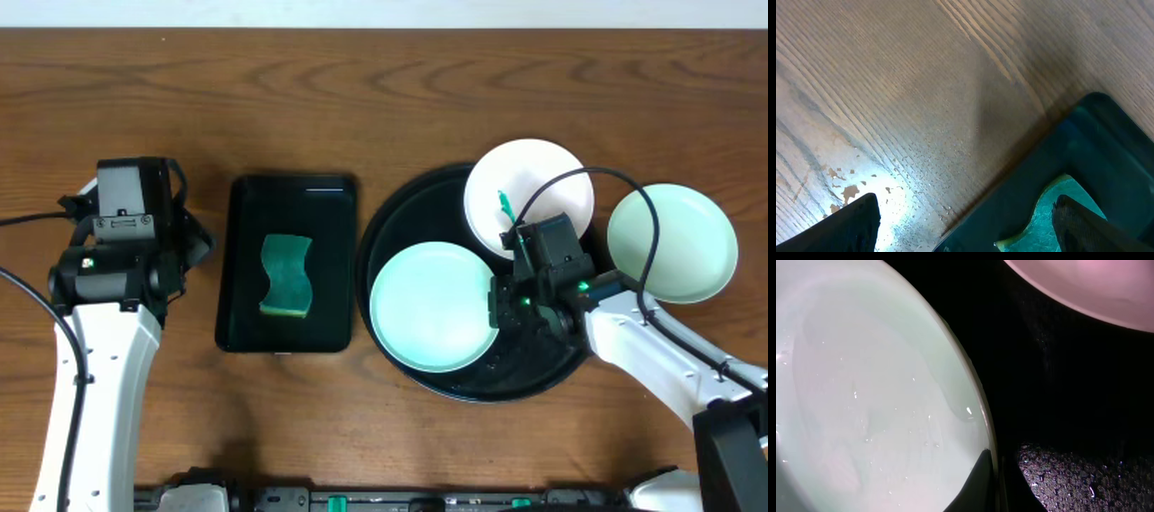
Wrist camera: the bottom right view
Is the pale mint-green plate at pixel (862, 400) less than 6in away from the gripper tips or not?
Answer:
yes
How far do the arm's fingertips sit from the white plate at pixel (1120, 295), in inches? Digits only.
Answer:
3.4
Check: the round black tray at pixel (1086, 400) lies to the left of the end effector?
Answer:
no
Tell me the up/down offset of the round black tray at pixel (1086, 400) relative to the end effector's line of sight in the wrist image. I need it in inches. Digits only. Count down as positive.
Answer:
-0.9
